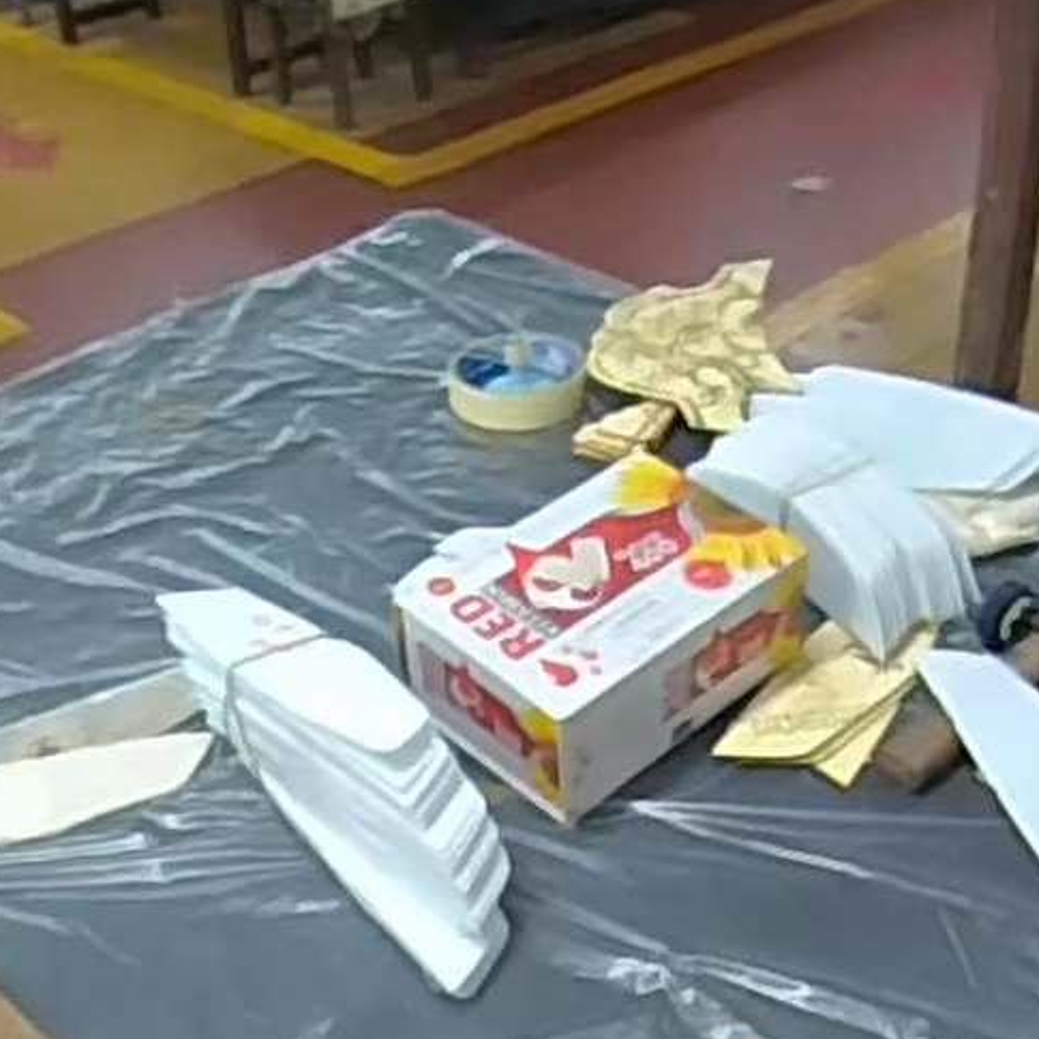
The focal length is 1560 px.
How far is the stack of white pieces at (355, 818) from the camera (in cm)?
65.5
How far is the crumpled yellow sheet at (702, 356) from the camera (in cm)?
99.7
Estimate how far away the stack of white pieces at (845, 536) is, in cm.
80.0
